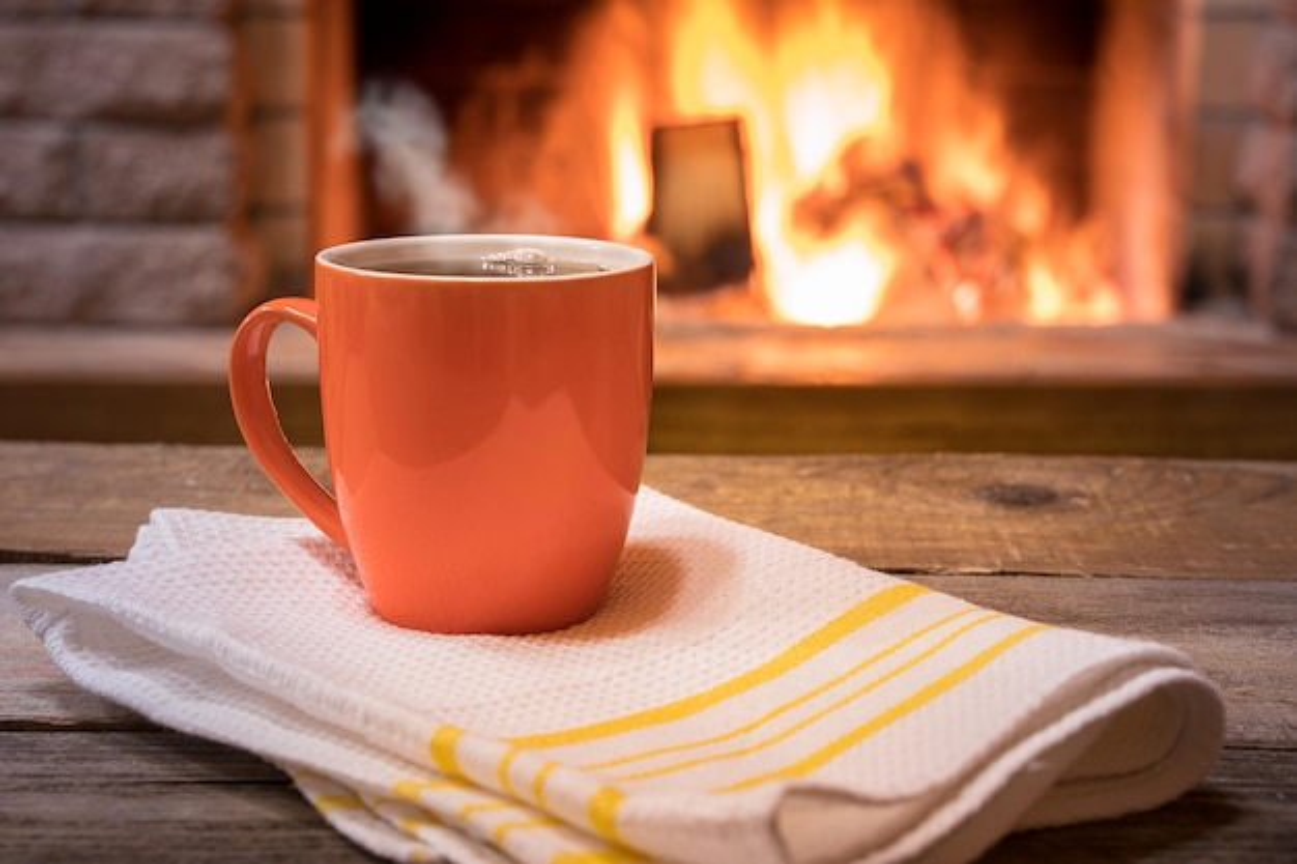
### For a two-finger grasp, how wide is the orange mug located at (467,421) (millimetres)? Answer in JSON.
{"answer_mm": 95}

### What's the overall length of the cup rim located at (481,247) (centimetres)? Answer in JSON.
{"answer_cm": 8.5}

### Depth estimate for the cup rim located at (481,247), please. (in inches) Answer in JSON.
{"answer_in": 26.1}

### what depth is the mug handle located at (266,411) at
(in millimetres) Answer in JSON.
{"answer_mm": 666}

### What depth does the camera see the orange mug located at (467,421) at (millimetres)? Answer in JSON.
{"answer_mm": 607}

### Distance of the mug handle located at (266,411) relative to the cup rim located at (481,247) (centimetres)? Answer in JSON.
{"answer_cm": 7.1}

